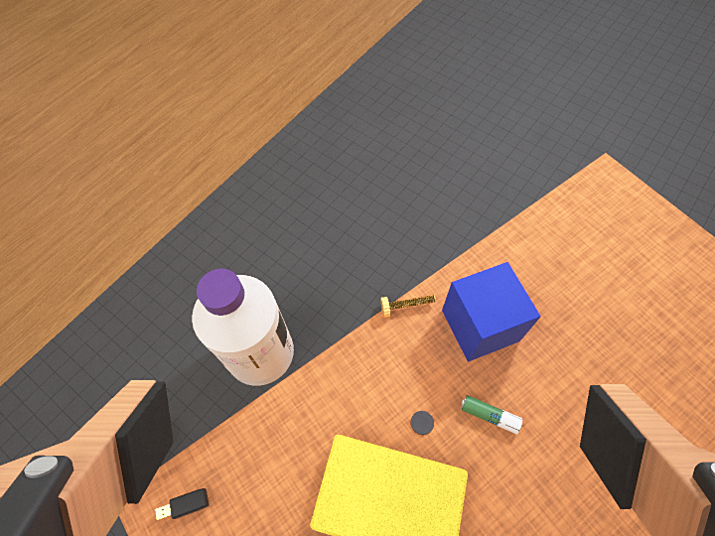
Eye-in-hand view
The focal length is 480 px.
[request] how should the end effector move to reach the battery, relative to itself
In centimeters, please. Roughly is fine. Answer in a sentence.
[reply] For the jaws to reach the battery, they need to travel 11 cm to the right, 18 cm down and 26 cm forward.
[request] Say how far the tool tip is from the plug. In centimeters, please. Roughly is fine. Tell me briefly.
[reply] Straight-line range from the fingertips to the plug: 35 cm.
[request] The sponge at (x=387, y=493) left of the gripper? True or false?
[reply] false
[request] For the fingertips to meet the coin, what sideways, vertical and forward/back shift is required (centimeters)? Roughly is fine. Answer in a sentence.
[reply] The three-part move needed to put the fingertips on the coin is 5 cm to the right, 19 cm down and 26 cm forward.
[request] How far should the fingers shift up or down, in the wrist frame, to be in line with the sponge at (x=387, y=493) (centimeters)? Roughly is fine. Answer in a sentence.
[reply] In the gripper's frame, the sponge at (x=387, y=493) sits relative to its pointing line, up or down, at 21 cm down.
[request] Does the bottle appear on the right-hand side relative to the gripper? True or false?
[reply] false
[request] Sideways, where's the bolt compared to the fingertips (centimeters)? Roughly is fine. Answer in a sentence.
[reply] The horizontal offset in the image from the tool tip to the bolt is 4 cm to the right.
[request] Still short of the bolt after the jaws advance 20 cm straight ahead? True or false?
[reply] true
